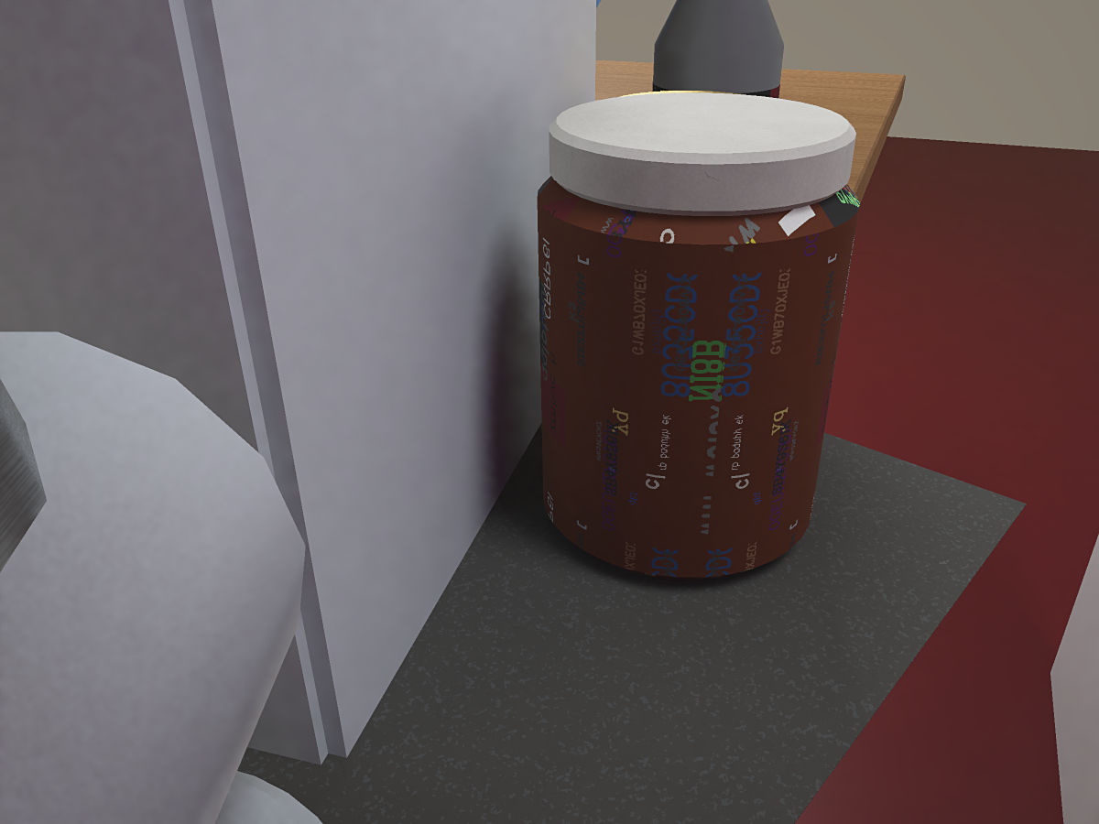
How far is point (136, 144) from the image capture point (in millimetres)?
147

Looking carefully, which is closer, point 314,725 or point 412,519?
point 314,725

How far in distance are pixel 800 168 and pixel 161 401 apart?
155mm

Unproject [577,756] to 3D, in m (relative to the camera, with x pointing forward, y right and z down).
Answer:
(0.216, 0.007, 0.082)

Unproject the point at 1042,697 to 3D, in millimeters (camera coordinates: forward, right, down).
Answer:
(1301, 706, 408)

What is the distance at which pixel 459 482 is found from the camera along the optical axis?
0.270 m

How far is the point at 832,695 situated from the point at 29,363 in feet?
0.644

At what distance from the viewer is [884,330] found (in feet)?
7.908

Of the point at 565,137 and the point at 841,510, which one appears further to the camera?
the point at 841,510

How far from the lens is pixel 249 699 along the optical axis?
0.398ft

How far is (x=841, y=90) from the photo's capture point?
38.05 inches

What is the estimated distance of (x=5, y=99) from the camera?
0.150m

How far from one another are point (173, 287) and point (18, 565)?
78 millimetres

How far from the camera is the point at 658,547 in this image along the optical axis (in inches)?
10.21

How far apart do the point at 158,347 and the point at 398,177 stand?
2.67 inches

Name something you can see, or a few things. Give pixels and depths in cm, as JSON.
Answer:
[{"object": "jar", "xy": [690, 324], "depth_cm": 22.5}]

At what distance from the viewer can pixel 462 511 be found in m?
0.276

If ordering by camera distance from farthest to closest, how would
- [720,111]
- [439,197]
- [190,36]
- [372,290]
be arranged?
[720,111] > [439,197] > [372,290] > [190,36]
